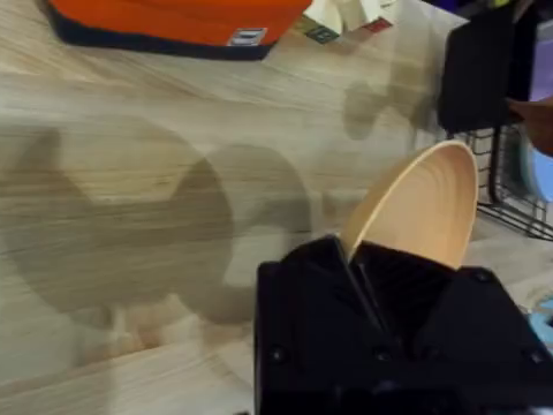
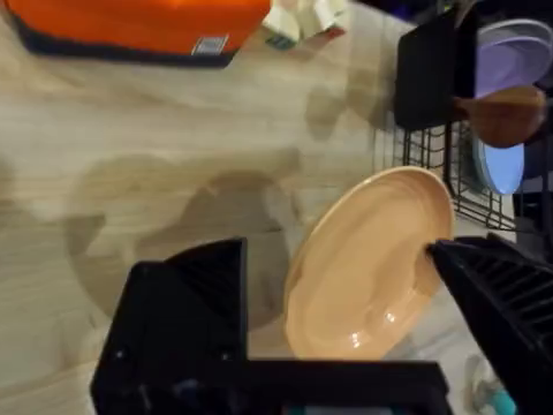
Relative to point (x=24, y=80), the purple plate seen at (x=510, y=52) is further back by 37.2cm.
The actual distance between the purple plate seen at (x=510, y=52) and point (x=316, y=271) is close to 60.1cm.
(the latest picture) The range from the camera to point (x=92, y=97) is 36.3cm.
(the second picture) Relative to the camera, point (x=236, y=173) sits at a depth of 46.7cm.
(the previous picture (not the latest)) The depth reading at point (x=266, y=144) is 44.7cm.
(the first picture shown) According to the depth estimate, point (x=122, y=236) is 34.9cm from the camera.
